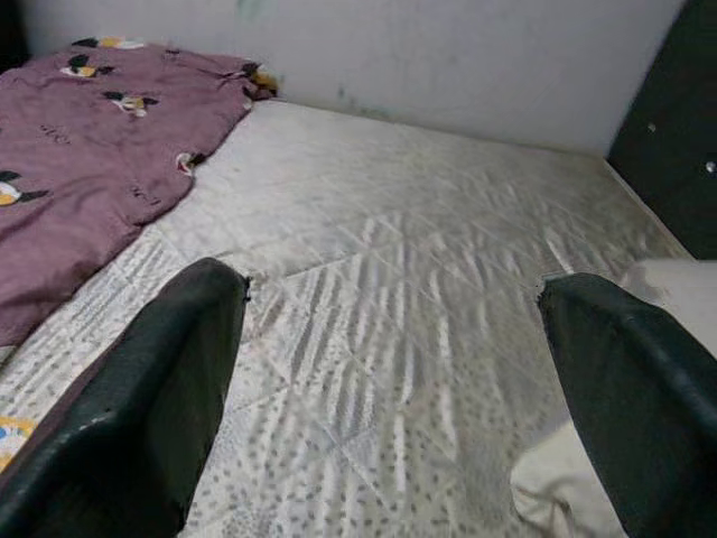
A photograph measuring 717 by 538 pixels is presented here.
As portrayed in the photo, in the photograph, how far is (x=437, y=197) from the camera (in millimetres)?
1033

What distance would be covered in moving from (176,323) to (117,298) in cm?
66.2

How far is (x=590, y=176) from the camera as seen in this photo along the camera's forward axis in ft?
4.121

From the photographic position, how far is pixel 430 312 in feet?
2.362

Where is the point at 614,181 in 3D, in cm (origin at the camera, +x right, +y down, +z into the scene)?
(70.4, -23.3, 124.9)

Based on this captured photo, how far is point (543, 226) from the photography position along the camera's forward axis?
1.000 m

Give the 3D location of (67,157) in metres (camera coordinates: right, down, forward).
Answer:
(-0.574, -0.215, 0.903)

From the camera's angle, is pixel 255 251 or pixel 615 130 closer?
pixel 255 251

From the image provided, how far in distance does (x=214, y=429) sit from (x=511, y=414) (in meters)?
0.570

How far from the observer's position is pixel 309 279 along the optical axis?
74.0 cm

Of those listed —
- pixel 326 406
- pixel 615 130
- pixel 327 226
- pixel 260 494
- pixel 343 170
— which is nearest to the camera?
pixel 260 494

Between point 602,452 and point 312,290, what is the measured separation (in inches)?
25.49

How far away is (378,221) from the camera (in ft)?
3.002

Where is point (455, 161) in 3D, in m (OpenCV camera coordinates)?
(0.259, -0.276, 1.212)

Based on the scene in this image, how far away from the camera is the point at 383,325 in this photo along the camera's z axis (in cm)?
67.8

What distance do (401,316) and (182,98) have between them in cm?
90.0

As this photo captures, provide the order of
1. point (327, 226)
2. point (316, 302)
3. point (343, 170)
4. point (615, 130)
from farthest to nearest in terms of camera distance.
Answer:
point (615, 130)
point (343, 170)
point (327, 226)
point (316, 302)

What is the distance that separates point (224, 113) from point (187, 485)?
1.240 meters

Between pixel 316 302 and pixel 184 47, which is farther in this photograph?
pixel 184 47

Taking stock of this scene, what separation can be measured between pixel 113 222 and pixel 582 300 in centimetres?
81.4

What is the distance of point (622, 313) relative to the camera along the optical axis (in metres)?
0.076

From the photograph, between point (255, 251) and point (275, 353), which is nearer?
point (275, 353)

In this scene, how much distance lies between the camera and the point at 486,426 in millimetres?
563
